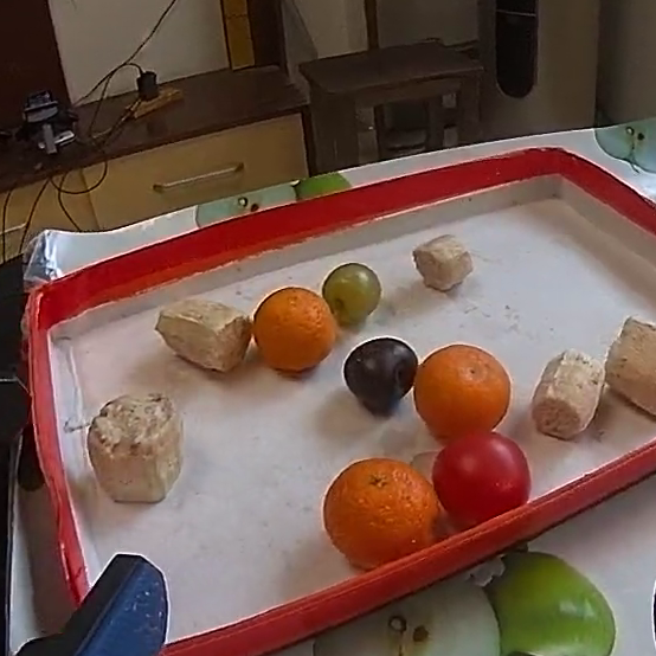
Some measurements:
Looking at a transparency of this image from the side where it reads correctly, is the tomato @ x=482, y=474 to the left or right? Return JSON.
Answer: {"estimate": "right"}
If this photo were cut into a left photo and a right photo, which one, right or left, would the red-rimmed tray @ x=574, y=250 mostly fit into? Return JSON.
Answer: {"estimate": "right"}
